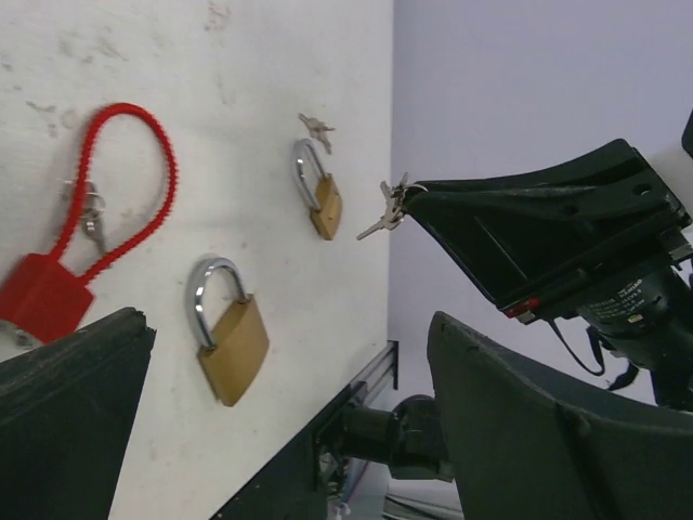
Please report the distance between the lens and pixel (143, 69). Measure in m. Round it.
0.25 m
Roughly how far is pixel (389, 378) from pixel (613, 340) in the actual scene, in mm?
567 mm
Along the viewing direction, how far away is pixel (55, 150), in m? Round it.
0.20 m
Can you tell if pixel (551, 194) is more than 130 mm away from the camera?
yep
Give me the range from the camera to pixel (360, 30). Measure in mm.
616 mm
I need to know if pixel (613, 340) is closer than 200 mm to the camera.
nope
